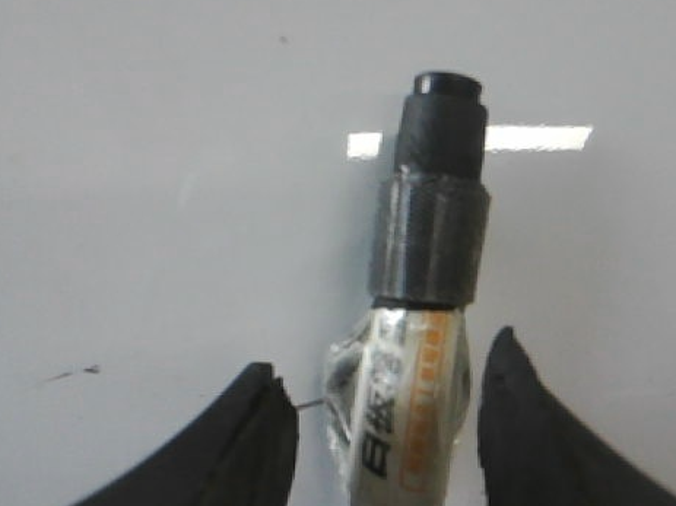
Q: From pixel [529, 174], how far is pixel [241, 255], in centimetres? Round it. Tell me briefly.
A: 6 cm
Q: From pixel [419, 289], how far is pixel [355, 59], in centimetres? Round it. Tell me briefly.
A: 5 cm
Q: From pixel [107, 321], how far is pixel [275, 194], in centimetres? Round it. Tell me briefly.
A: 4 cm
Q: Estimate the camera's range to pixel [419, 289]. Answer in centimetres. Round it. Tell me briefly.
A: Maybe 13 cm.
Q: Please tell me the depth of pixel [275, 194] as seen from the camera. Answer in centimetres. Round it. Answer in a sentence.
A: That's 15 cm.
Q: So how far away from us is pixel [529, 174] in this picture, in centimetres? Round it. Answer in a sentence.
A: It's 15 cm away.
